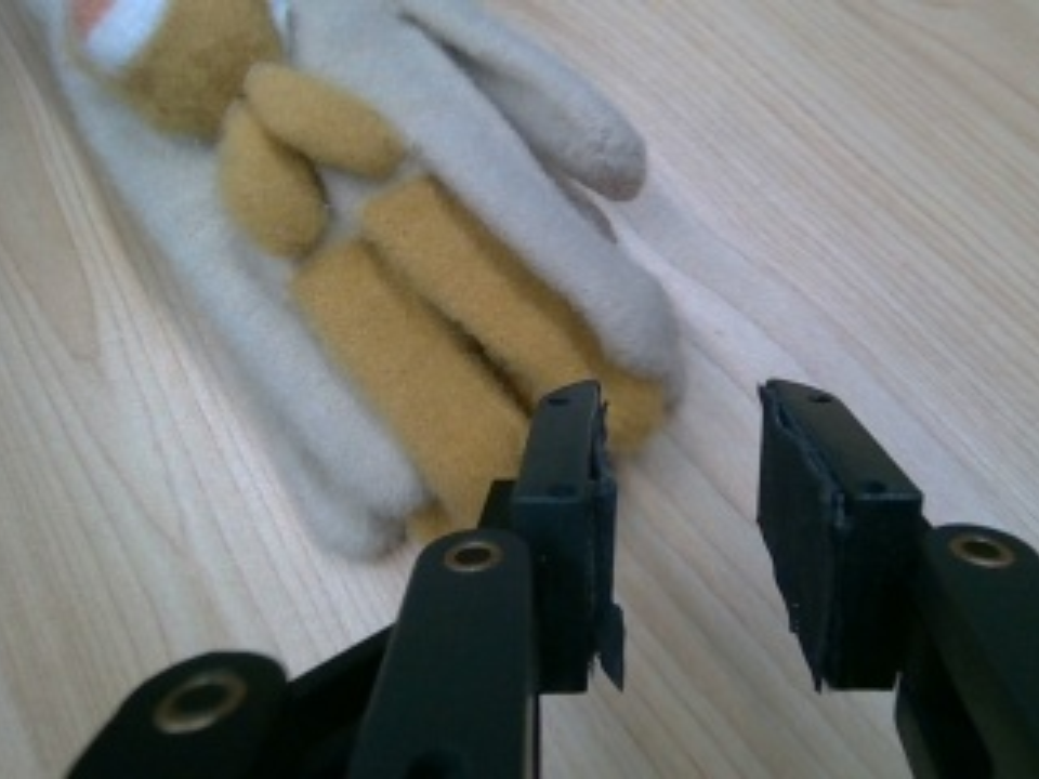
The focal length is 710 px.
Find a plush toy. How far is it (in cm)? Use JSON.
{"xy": [352, 147], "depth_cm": 12.8}
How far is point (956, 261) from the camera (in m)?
0.166
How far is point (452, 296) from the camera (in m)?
0.131
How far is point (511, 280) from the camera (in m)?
0.132
